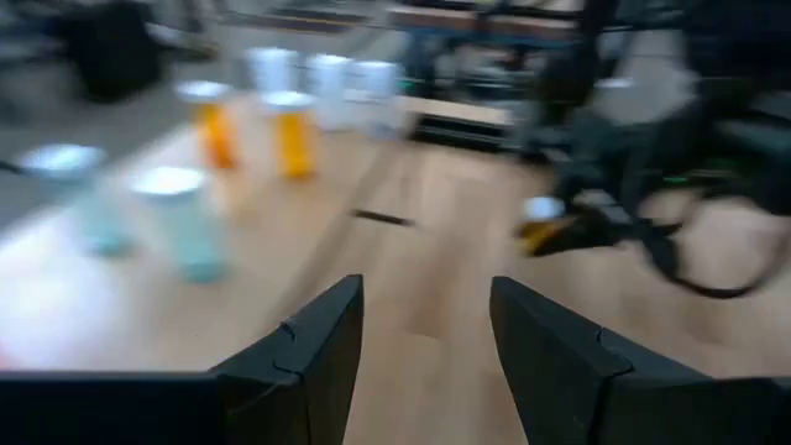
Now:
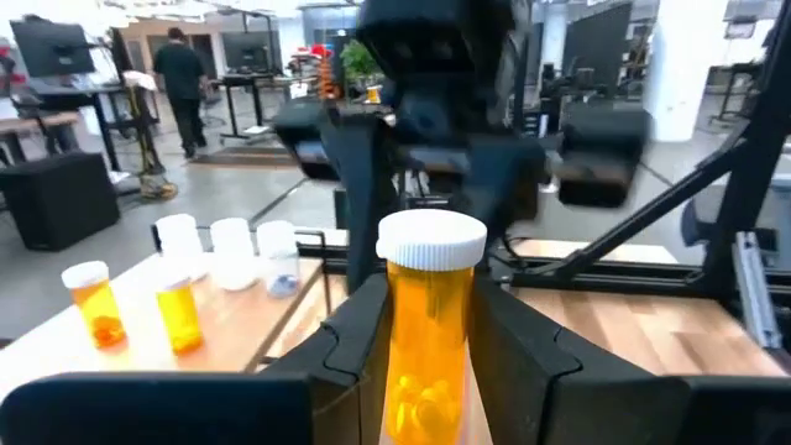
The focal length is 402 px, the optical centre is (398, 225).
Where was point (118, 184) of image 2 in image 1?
[157, 38]
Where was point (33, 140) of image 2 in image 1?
out of view
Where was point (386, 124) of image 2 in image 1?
moved
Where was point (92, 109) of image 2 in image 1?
out of view
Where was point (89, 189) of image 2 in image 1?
[135, 41]
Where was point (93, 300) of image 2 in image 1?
[212, 121]
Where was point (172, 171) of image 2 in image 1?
[213, 31]
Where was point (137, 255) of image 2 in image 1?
[186, 114]
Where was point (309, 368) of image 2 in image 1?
on the gripper
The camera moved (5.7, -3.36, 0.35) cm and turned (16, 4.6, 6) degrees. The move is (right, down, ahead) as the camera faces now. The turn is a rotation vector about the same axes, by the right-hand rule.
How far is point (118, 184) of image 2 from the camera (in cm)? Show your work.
Match in image 1: (157, 38)
Lens distortion: small
With the camera's turn undone = (157, 38) rotated by (-16, -4.6, -6) degrees = (120, 182)
Shift in x = 120 − 118 = 2 px, too small to triangulate
Depth by eye ≈ 358.6 cm
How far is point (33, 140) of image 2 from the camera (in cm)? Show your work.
Match in image 1: out of view, so can't triangulate
Depth by eye ≈ 331.9 cm
